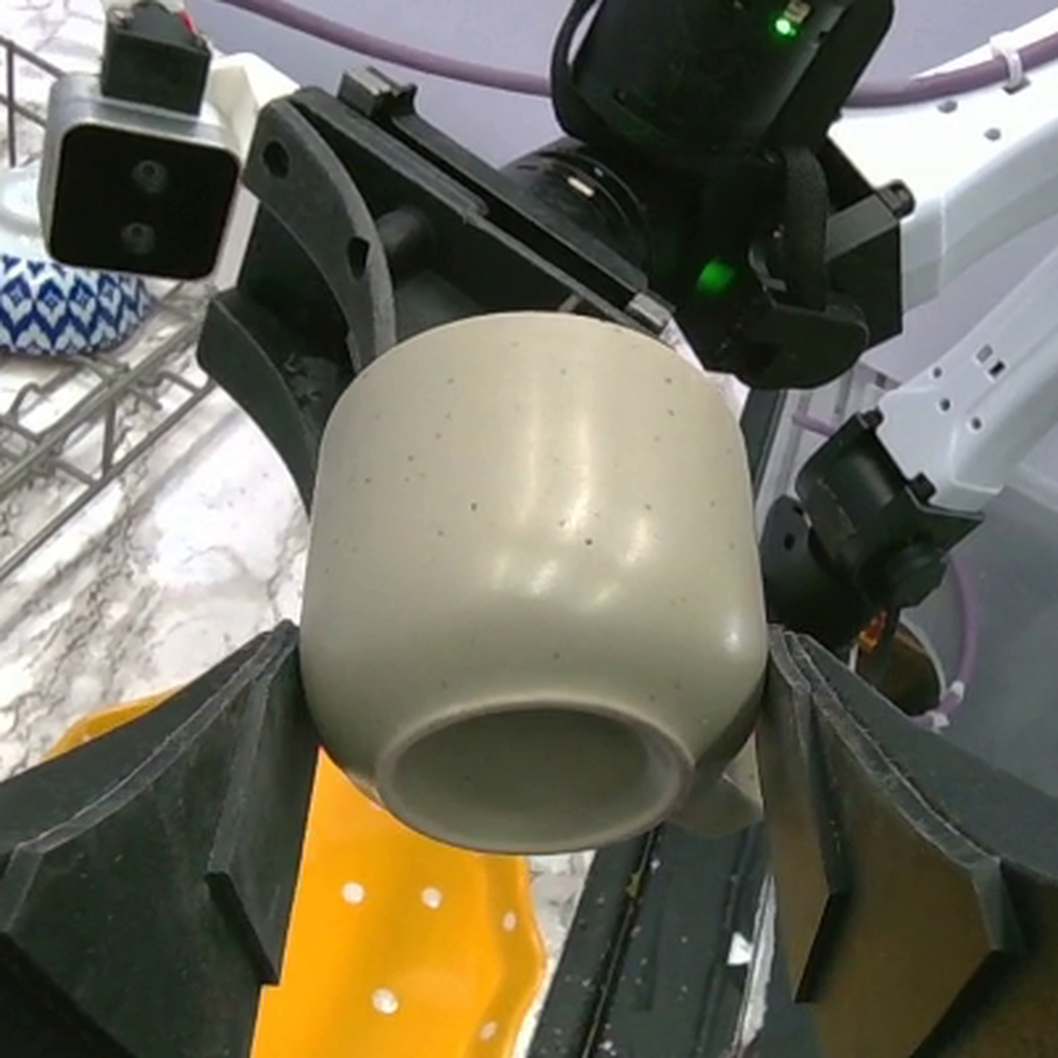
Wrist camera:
<question>Depth to the scalloped orange white-dotted plate near (414, 961), please. Answer in inches. No need to be exact. Spell it out.</question>
<answer>Fifteen inches</answer>
<question>How far into the scene is the speckled grey mug near (538, 635), counting from the camera, in inches? No need to be exact. Spell it out.</question>
<answer>Four inches</answer>
<question>In this image, is the speckled grey mug near (538, 635) narrower than 1 inch?</question>
<answer>No</answer>
